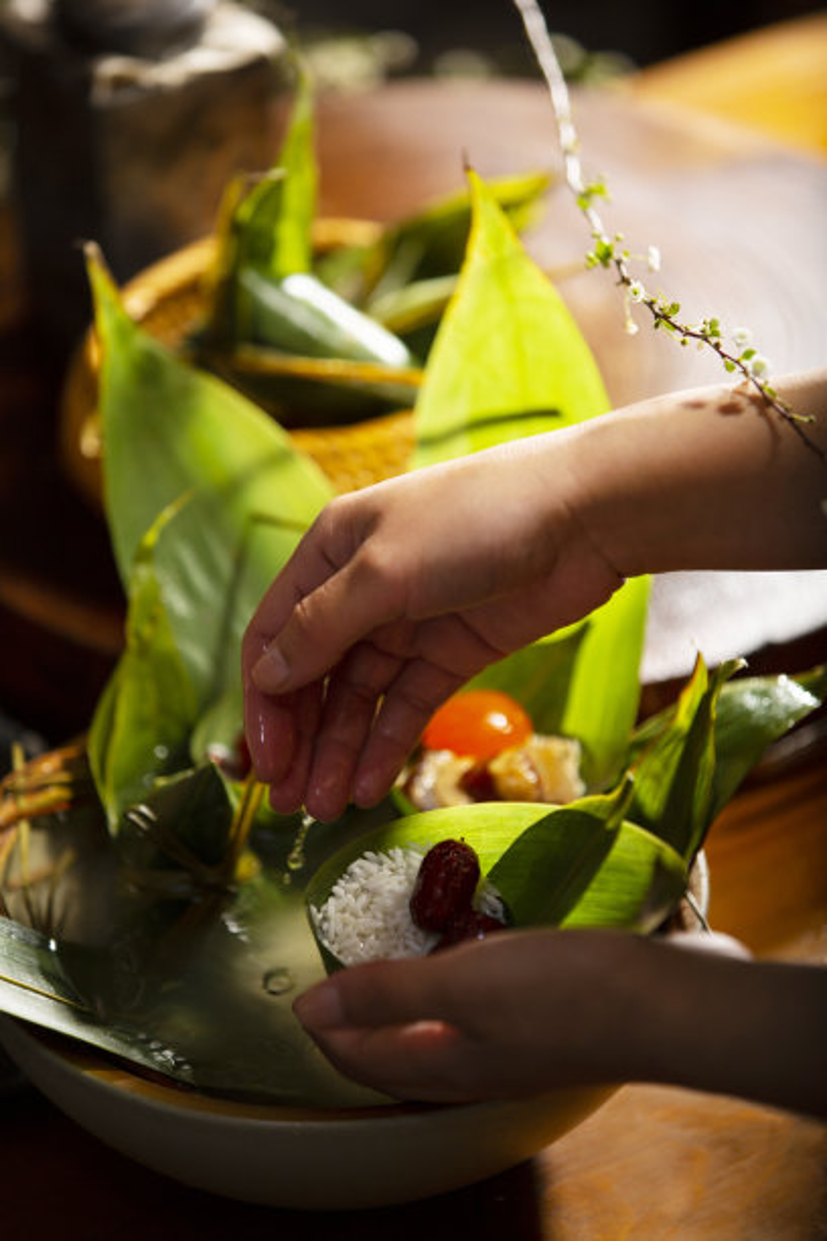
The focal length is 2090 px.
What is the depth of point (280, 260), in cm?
108.0
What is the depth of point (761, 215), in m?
1.26
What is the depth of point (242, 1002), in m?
0.74
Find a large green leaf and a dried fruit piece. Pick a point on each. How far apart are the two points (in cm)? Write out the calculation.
Large green leaf: pixel (481, 412), depth: about 86.5 cm
Dried fruit piece: pixel (444, 885), depth: about 70.3 cm
Offset in the image plane: about 17.6 cm
Depth offset = 86.5 - 70.3 = 16.2 cm
Distance = sqrt(offset in the image plane^2 + depth offset^2) = sqrt(17.6^2 + 16.2^2) = 23.9 cm
